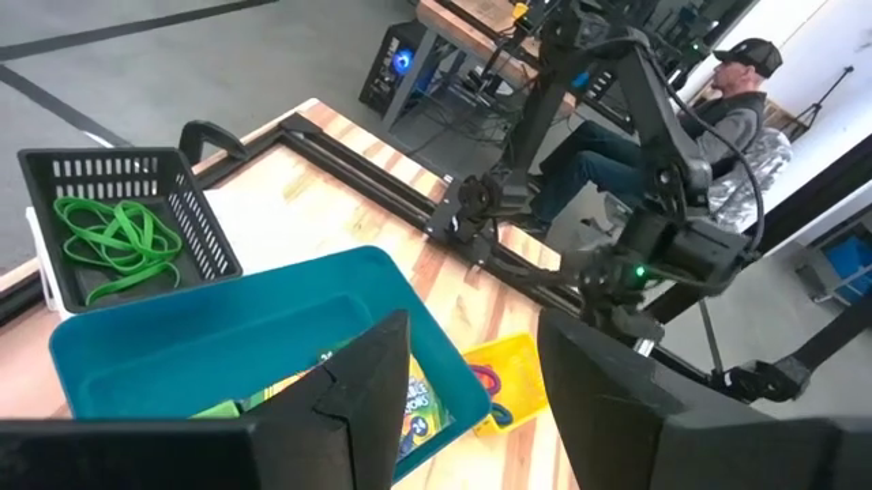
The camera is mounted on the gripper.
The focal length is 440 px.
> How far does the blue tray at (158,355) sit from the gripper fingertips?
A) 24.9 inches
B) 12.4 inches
B
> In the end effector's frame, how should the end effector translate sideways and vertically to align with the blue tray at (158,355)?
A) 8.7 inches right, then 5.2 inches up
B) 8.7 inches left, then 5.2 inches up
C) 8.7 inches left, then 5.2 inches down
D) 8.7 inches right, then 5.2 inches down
C
